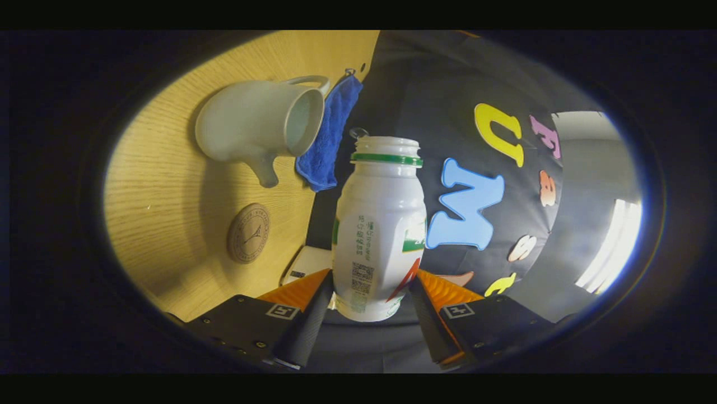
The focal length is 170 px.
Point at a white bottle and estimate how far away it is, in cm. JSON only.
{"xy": [379, 225], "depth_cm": 8.7}
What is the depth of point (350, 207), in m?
0.093
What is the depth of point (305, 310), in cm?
7.9
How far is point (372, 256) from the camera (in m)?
0.095
